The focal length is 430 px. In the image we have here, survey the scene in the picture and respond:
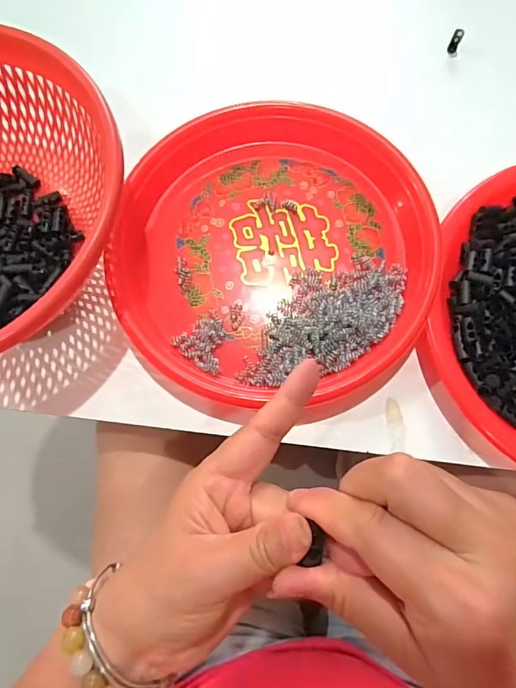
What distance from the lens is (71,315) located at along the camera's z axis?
0.354 metres

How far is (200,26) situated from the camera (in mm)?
605

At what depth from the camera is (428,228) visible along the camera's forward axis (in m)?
0.333

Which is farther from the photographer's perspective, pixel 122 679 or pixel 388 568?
pixel 122 679

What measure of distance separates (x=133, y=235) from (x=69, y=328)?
0.092 m

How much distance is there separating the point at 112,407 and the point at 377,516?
0.241 m

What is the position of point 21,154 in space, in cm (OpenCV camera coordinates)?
(-20.6, -16.6, 37.7)

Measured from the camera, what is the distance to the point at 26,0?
1.615ft

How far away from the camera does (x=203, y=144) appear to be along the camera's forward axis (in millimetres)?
373

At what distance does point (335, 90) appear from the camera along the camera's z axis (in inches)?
25.37

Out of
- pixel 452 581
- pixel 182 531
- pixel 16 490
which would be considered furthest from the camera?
pixel 16 490

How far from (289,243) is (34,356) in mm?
226

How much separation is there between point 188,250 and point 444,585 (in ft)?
0.965

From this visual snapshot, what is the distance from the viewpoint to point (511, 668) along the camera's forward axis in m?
0.143

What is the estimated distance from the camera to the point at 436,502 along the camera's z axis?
15.1 centimetres

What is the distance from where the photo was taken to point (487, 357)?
31.1 cm

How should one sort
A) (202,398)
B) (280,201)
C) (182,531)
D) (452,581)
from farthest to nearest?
1. (280,201)
2. (202,398)
3. (182,531)
4. (452,581)

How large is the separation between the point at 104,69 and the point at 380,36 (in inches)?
14.87

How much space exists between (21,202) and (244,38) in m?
0.437

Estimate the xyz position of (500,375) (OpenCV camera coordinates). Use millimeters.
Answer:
(172, 22, 306)

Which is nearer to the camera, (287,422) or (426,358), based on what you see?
(287,422)

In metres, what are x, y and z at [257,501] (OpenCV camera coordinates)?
(0.000, 0.075, 0.204)

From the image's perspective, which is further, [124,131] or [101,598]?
[124,131]
